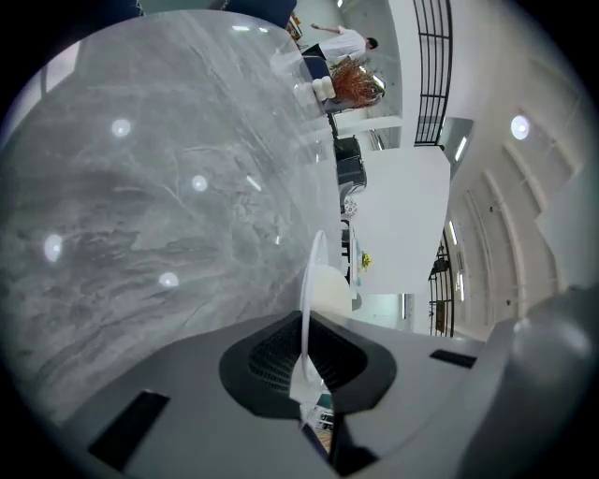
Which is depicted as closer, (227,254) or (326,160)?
(227,254)

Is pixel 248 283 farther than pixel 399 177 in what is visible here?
No

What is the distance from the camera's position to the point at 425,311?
116.29 inches

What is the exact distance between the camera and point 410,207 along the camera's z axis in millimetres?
2742

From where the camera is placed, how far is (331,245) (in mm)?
413

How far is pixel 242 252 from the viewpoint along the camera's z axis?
0.104 metres

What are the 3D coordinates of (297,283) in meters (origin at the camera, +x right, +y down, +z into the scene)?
(-0.006, 0.058, 0.186)

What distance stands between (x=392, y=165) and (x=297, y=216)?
435.8cm

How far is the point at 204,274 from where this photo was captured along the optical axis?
0.073 m

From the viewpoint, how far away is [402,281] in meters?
2.486

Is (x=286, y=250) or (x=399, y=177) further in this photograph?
(x=399, y=177)

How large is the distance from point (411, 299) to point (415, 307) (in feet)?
0.868

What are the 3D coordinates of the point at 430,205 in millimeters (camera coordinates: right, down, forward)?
(3021, -840, 2560)

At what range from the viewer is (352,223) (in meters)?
3.134

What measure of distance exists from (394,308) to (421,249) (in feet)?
8.754

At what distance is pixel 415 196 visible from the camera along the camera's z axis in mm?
2752

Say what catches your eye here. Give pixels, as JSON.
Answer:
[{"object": "food", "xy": [330, 286]}]
